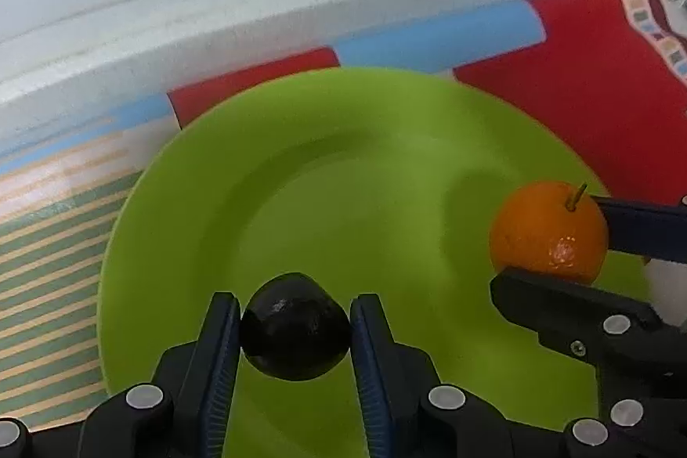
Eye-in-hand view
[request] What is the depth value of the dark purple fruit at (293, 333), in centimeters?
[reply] 11.0
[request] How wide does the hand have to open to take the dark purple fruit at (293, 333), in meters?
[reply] 0.027
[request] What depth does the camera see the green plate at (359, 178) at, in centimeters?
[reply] 20.5
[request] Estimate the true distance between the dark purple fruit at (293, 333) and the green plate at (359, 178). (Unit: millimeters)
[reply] 106
